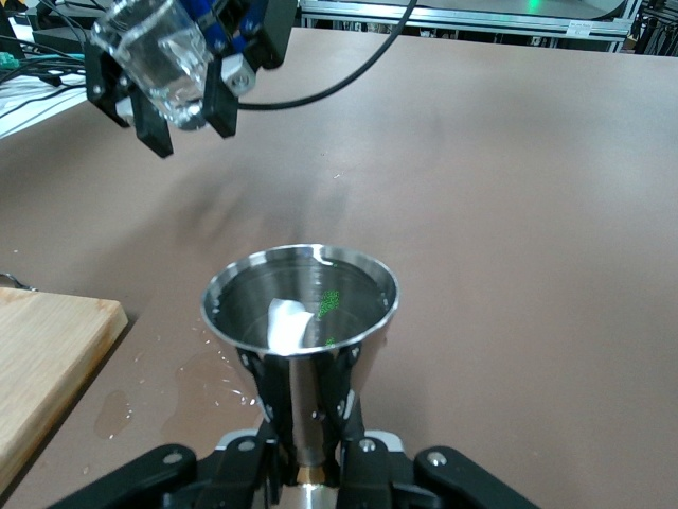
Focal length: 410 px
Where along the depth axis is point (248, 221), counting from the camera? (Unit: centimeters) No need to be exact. 35
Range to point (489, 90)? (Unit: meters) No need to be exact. 0.70
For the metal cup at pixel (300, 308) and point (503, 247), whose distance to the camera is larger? point (503, 247)
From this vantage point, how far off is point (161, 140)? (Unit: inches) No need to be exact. 10
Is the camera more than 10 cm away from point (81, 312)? Yes
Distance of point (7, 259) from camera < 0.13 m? No
